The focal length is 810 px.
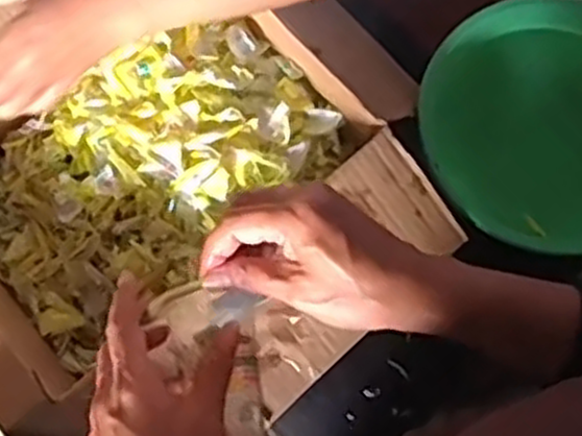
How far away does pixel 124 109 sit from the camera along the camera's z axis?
698mm

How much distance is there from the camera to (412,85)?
2.440ft

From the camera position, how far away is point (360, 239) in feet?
1.447

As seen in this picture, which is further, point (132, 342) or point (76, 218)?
point (76, 218)

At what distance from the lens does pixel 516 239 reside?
0.700 meters

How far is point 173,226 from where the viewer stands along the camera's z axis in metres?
0.702

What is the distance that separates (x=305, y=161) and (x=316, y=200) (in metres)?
0.256

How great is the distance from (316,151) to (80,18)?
240mm

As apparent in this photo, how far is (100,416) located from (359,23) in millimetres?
488

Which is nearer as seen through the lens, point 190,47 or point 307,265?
point 307,265

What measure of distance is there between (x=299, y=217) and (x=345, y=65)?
0.971ft

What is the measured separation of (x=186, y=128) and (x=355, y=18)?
21.6 cm

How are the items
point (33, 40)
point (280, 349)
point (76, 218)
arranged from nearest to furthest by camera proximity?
point (33, 40)
point (280, 349)
point (76, 218)

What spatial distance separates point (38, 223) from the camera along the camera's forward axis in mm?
724

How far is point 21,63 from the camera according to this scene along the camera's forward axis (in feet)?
1.758

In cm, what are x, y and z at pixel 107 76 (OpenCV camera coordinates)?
(-16.2, -12.5, 71.2)

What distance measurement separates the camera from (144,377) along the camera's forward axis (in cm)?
43.4

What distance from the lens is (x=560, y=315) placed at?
443 mm

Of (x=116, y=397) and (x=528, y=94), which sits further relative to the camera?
(x=528, y=94)

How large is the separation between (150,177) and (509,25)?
0.353 meters

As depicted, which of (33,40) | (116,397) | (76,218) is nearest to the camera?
(116,397)

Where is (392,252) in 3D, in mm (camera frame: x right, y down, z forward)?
(56, 19, 449)

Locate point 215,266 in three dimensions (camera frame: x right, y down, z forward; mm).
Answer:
(-43, 27, 461)
